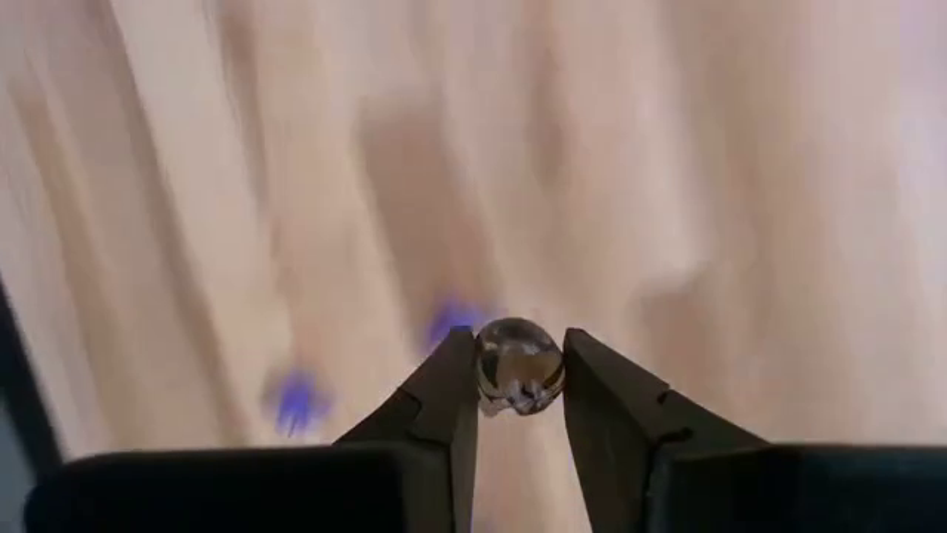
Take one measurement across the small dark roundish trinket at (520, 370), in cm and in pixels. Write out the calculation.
Actual size ≈ 2.1 cm
Opposite edges: (520, 319), (520, 415)
Size in the image = 415 - 319 = 96 px
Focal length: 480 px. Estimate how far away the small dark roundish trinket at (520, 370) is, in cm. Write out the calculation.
Distance from the camera = focal length · actual size / size in the image = 480 · 2.1 / 96 = 10.5 cm
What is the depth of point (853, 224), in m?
0.20
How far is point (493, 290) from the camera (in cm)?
21.4
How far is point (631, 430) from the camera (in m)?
0.07
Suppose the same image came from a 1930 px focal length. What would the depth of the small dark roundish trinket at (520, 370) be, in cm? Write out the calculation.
Distance from the camera = focal length · actual size / size in the image = 1930 · 2.1 / 96 = 42.2 cm
